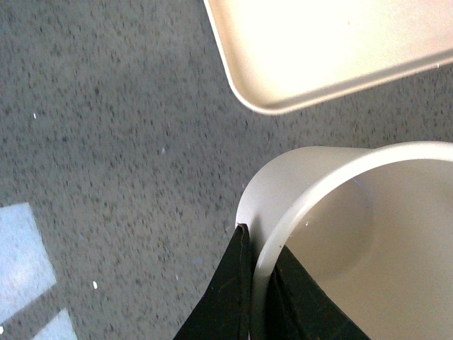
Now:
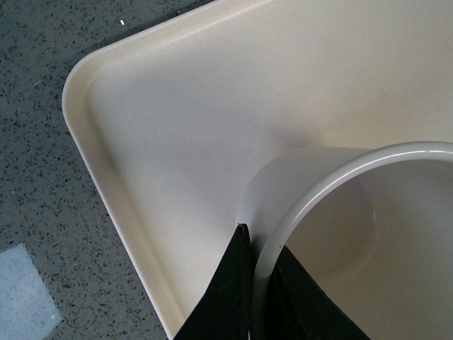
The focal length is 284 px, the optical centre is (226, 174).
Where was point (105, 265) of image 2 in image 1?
[177, 19]
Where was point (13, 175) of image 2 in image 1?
out of view
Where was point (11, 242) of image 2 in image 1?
out of view
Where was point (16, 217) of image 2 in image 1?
out of view
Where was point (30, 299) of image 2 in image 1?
[112, 38]
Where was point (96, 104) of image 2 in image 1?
out of view
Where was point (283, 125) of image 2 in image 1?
out of view
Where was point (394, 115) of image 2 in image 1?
out of view
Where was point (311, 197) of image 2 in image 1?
moved
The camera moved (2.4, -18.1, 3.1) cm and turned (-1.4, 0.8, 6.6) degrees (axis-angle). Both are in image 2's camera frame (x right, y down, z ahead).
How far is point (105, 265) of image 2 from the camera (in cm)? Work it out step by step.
In image 1: (177, 19)
Lens distortion: small
With the camera's turn undone = (177, 19) rotated by (1.4, -0.8, -6.6) degrees = (154, 16)
Shift in y = 16 - 265 = -249 px
Pixels from centre = 16 - 174 = -158 px
Depth = (focal length * move down - pixels from centre * move ahead) / shift = (284 * (-18.1) - (-158) * 3.1) / (-249) = (-5140.4 - (-489.8)) / (-249) = -4650.6 / (-249) = 18.7 cm
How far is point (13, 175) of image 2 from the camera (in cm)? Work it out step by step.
In image 1: out of view, so can't triangulate
Depth ≈ 18.1 cm
